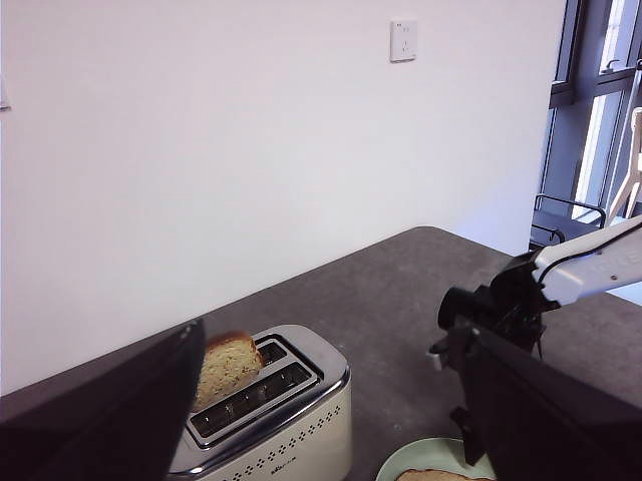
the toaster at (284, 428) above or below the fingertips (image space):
below
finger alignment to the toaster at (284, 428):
left by 4.7 centimeters, down by 28.5 centimeters
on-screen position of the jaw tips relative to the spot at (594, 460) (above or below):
above
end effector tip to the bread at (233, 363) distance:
44.2 centimeters
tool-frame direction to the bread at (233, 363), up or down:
down
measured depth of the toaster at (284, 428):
48.5 centimeters
